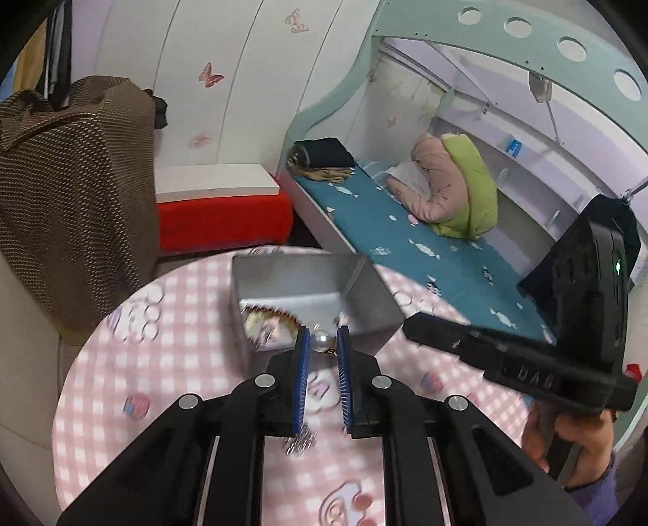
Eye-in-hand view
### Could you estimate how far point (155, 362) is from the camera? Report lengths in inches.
7.1

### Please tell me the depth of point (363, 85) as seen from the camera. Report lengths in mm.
1235

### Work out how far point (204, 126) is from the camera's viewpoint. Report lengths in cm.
103.4

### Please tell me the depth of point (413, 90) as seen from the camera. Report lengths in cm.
137.7

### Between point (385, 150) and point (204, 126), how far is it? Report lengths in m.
1.290

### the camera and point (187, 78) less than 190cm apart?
yes

